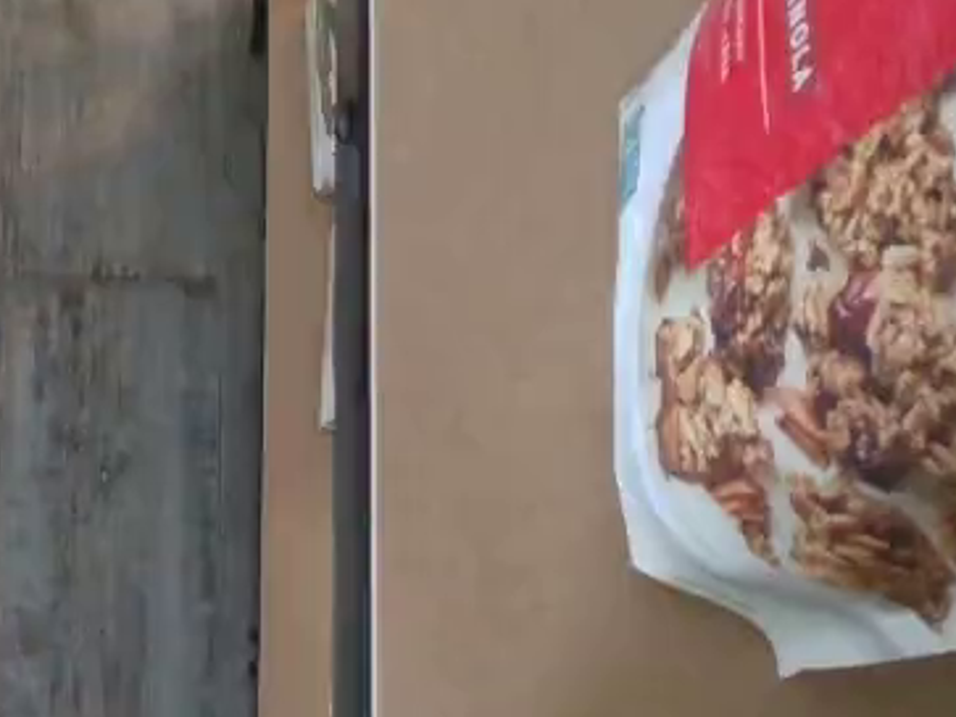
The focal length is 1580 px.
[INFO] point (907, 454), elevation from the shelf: 0.081 m
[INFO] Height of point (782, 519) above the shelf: 0.046 m
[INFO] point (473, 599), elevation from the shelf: 0.000 m
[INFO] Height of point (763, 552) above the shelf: 0.036 m
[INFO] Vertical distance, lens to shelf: 0.278 m
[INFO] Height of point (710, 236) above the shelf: 0.051 m
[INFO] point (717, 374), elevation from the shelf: 0.049 m
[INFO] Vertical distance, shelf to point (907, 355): 0.089 m
